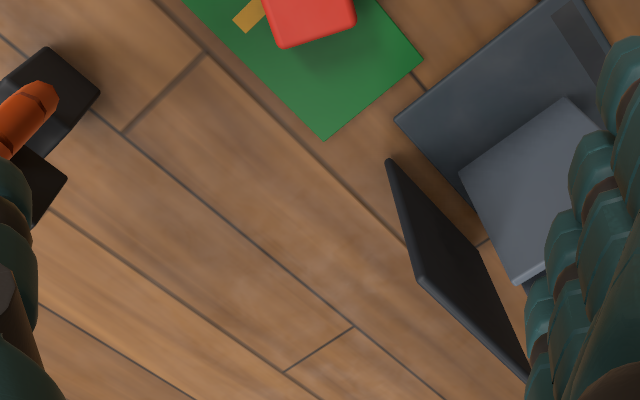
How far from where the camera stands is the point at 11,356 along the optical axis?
99mm

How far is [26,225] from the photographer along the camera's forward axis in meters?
0.150

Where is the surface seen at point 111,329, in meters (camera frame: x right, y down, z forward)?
(-0.186, 0.116, 0.493)

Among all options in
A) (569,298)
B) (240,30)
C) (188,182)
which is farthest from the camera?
(188,182)

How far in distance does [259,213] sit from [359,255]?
91mm

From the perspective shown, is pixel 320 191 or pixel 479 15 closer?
pixel 479 15

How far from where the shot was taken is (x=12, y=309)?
0.355 ft

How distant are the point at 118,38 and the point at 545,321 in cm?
30.5

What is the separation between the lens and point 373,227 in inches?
17.42

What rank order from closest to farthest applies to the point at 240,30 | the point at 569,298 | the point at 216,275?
the point at 569,298
the point at 240,30
the point at 216,275

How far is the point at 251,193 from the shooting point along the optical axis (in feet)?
1.384

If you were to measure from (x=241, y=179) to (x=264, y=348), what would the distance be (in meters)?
0.181

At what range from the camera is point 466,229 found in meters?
0.446

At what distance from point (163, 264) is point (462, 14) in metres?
0.297

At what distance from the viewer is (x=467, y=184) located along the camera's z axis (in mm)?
391

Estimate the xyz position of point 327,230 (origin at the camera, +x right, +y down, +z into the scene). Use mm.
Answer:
(6, 24, 443)

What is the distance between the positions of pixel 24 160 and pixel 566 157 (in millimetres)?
303

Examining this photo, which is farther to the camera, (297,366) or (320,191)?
(297,366)

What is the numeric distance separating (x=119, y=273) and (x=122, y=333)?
7.0cm

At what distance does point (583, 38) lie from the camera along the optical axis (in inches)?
14.19

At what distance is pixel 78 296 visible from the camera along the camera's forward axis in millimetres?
471

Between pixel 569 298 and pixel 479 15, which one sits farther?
pixel 479 15

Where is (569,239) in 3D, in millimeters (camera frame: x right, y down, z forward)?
(76, 12, 169)
